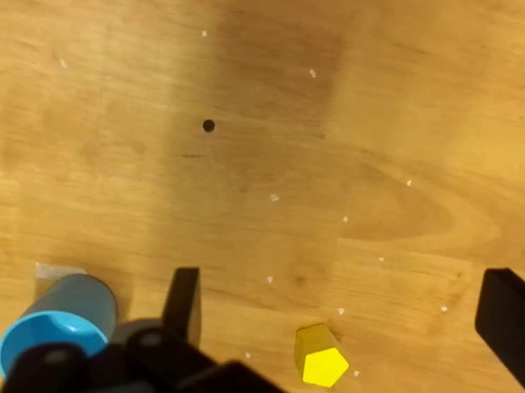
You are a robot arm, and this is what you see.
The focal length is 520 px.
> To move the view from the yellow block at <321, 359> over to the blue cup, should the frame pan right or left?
left
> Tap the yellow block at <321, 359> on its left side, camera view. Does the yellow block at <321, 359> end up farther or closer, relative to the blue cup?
farther
